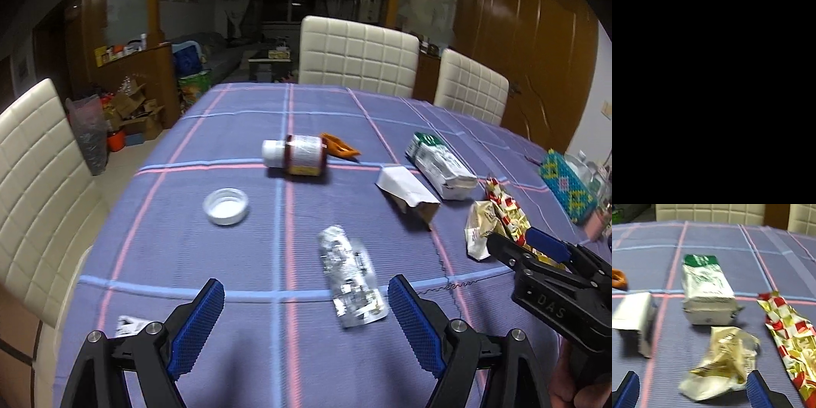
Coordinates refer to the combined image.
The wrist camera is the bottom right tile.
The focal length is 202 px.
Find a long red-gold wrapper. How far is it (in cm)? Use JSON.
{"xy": [808, 352], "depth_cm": 18.9}
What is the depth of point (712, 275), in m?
0.242
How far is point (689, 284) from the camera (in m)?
0.219
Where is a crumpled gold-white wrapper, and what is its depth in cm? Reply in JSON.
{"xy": [723, 369], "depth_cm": 16.0}
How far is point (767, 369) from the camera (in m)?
0.190
